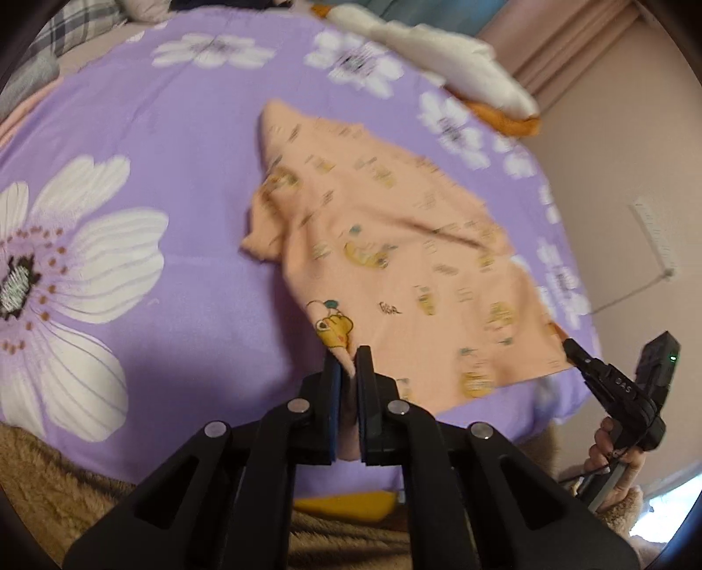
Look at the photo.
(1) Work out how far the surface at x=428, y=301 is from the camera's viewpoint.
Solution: 21.5 cm
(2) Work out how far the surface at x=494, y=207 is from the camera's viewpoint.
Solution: 46.1 cm
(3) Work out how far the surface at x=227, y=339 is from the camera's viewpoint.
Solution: 13.6 cm
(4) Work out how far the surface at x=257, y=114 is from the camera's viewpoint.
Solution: 24.9 cm
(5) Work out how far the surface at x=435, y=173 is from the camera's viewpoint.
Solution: 36.0 cm
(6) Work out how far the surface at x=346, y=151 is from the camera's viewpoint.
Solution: 26.7 cm
